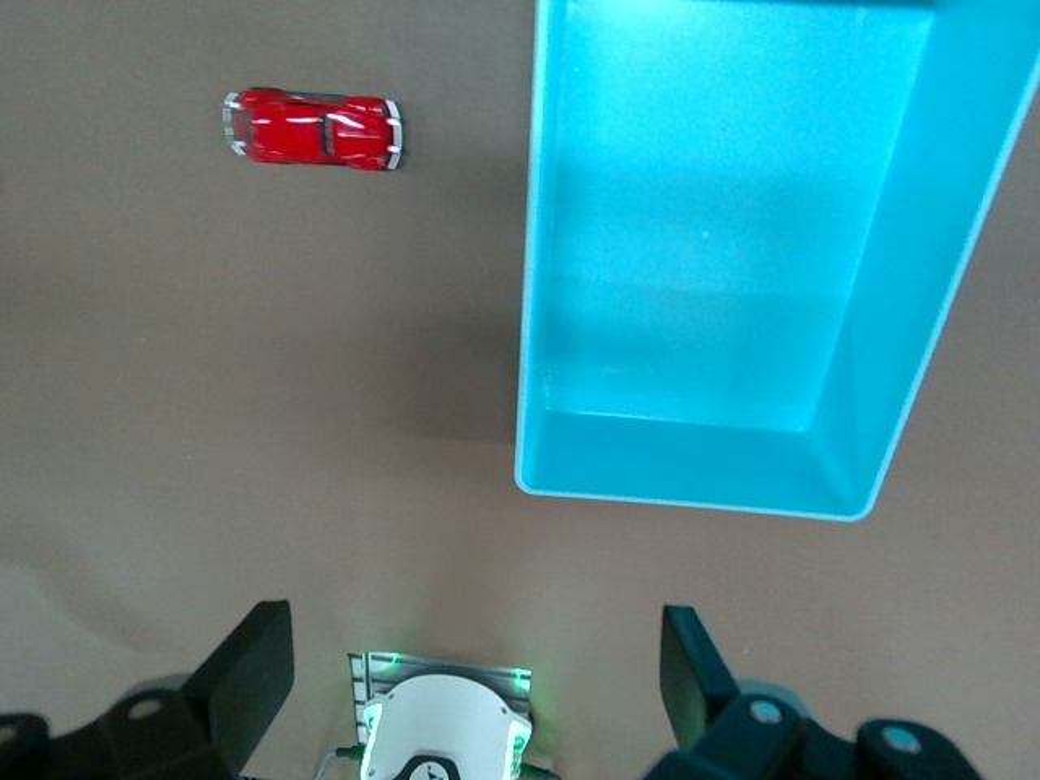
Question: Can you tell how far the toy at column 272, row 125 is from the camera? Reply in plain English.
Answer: Estimated at 38.9cm.

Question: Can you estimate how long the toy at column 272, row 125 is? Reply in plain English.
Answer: It measures roughly 11.1cm.

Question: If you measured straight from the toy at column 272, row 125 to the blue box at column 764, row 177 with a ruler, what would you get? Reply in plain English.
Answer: I get 32.0cm.

